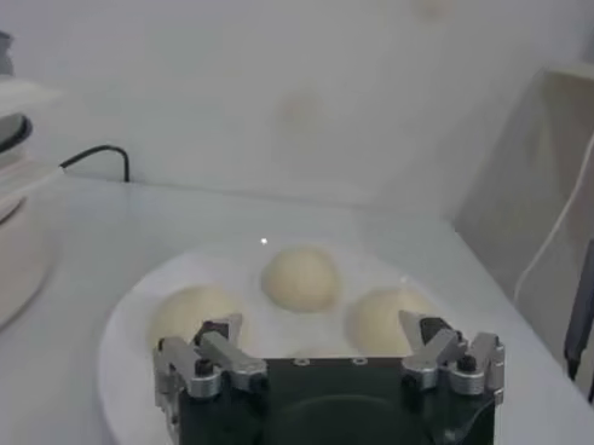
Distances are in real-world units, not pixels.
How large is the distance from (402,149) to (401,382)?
0.530 metres

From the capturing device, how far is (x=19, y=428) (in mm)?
267

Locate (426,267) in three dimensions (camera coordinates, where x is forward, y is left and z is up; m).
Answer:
(0.527, -0.172, -0.060)

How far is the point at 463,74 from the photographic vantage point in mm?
592

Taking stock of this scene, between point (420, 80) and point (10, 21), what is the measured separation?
0.580 m

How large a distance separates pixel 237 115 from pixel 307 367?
50.6cm

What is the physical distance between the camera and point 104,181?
64.0 cm

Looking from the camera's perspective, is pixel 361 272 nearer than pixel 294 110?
Yes

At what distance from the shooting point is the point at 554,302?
29.69 inches

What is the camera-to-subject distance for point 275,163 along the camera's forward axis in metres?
0.638

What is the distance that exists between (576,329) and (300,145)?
1.417ft

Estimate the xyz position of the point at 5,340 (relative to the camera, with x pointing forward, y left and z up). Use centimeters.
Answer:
(33.4, 24.5, -9.9)

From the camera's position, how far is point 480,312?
17.79 inches

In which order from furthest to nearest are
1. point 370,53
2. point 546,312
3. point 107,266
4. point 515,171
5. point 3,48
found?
point 546,312 → point 515,171 → point 370,53 → point 107,266 → point 3,48

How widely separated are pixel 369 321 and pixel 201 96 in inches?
16.25

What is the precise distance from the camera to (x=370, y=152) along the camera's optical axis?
0.635 metres

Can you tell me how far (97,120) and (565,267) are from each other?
843 mm

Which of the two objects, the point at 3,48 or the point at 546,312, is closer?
the point at 3,48

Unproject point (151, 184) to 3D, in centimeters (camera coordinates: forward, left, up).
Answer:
(64.6, 23.4, 6.1)

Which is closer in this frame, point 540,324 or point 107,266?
point 107,266

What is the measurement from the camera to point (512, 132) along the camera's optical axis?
0.627m

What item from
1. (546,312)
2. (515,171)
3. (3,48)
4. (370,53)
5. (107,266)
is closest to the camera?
(3,48)

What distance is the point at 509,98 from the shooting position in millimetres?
606
